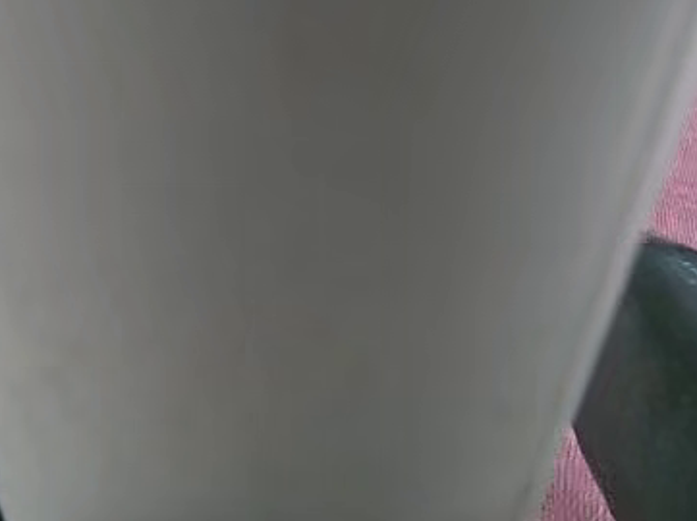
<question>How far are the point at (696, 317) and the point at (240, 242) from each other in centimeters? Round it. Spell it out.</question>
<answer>four centimetres</answer>
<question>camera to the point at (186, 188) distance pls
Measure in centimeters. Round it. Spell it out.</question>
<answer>five centimetres</answer>
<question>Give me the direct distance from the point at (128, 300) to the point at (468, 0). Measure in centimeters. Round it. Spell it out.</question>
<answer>three centimetres</answer>
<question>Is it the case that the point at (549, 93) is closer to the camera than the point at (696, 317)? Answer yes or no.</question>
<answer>yes</answer>
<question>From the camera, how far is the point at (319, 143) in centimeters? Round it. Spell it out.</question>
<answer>four centimetres</answer>
